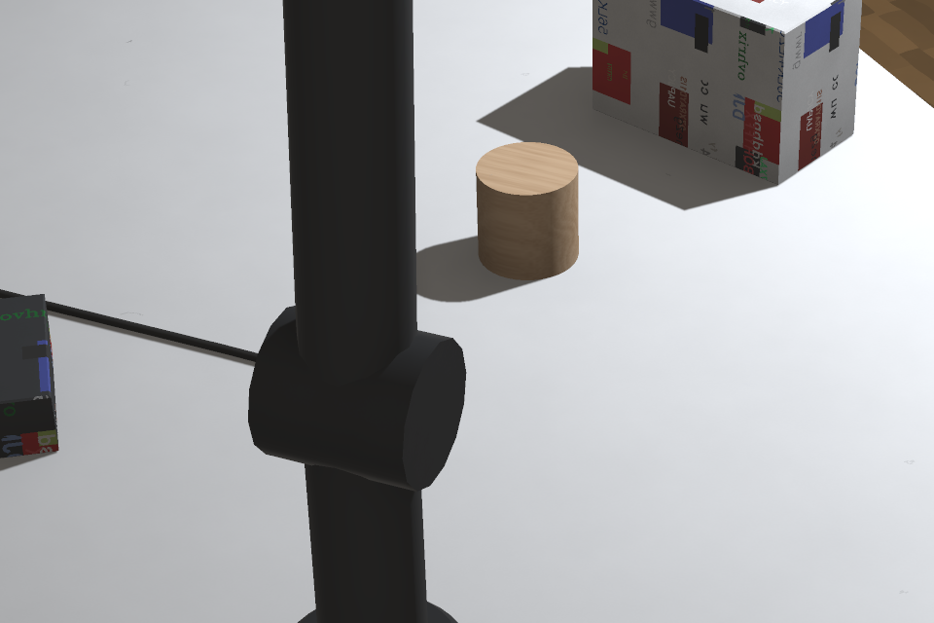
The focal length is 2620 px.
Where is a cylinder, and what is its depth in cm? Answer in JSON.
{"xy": [527, 210], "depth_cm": 119.3}
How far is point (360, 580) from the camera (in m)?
0.911
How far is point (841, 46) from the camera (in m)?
1.273
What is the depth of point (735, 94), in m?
1.269
